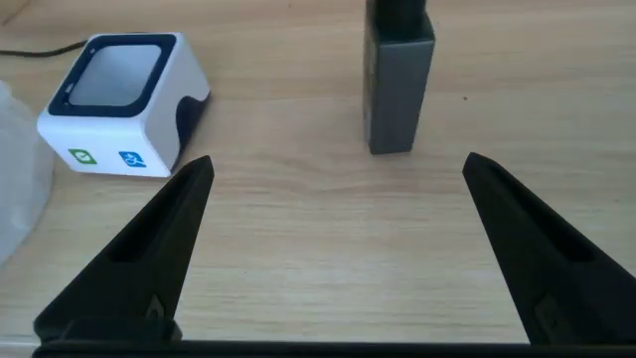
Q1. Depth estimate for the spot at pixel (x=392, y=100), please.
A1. 227 mm

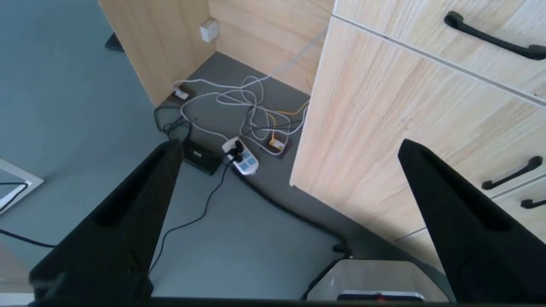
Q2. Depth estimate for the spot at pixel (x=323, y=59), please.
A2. 524 mm

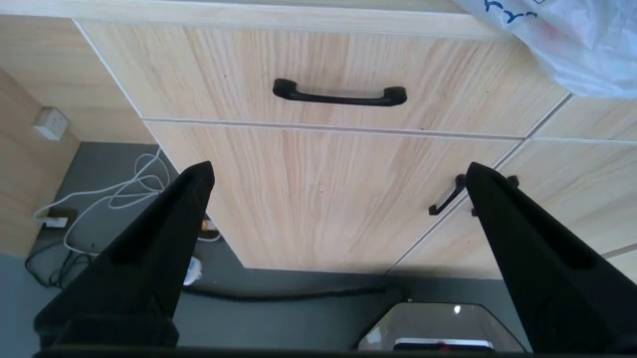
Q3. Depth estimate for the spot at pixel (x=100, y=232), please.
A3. 980 mm

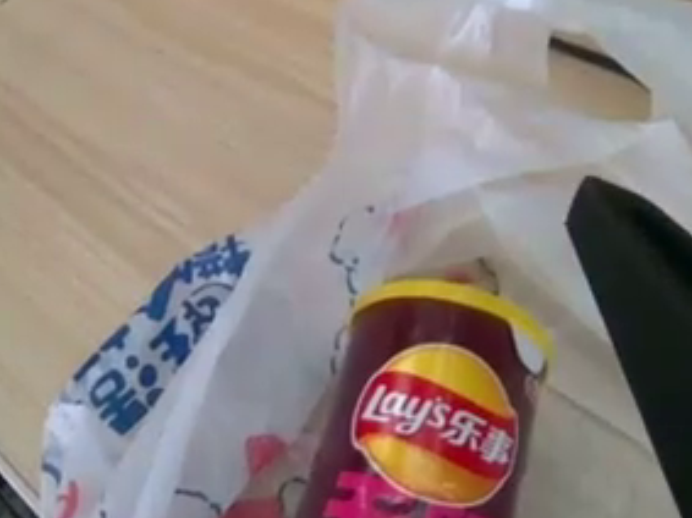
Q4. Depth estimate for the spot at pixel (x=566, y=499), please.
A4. 293 mm

